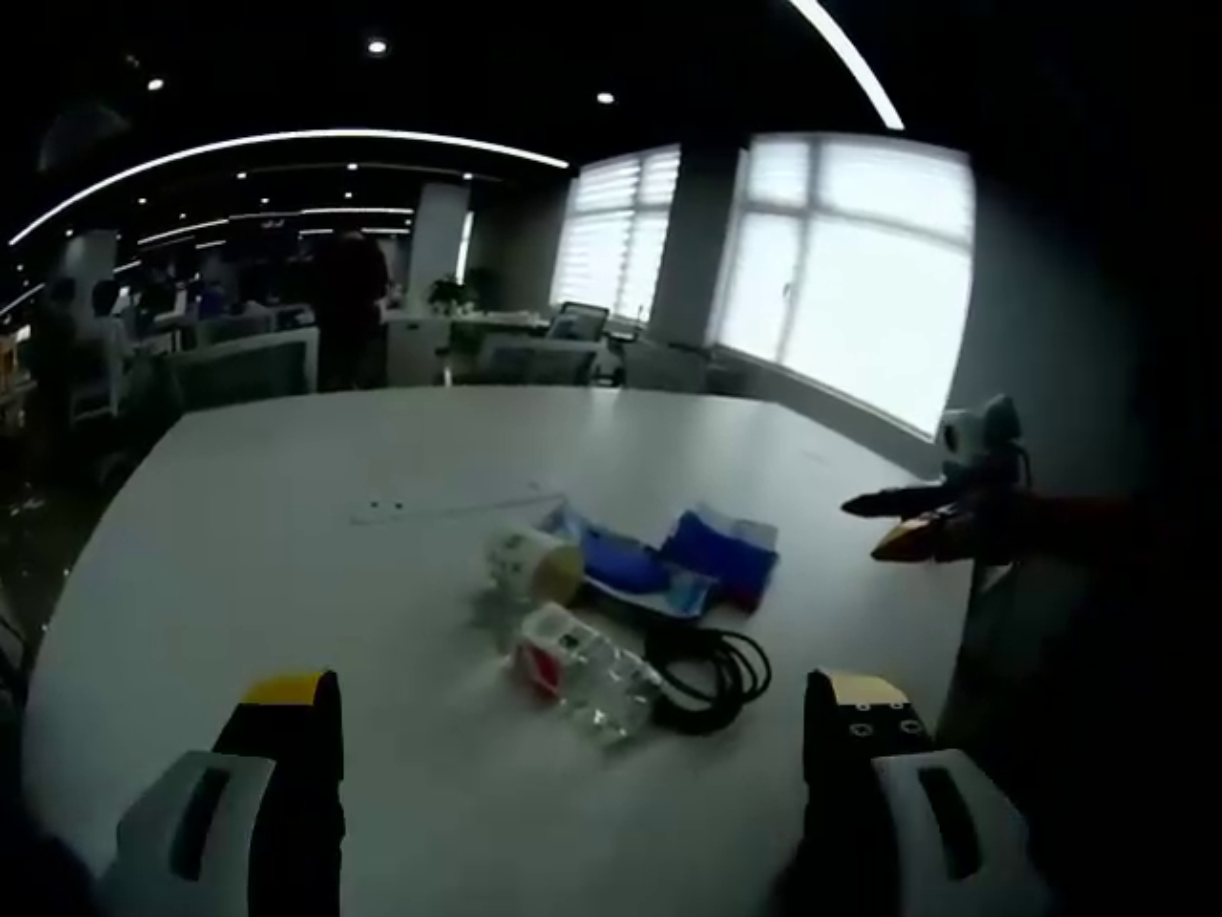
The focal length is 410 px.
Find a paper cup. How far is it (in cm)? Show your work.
Pixel: (531, 564)
Opposite edges: (487, 550), (581, 581)
Size in pixels = √((581 - 487)² + (581 - 550)²) = 99 px
Real size ≈ 9.4 cm
Distance from the camera = focal length · real size / size in pixels = 410 · 9.4 / 99 = 38.9 cm
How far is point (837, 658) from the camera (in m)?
0.337
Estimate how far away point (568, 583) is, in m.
0.366
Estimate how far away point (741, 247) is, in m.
2.409
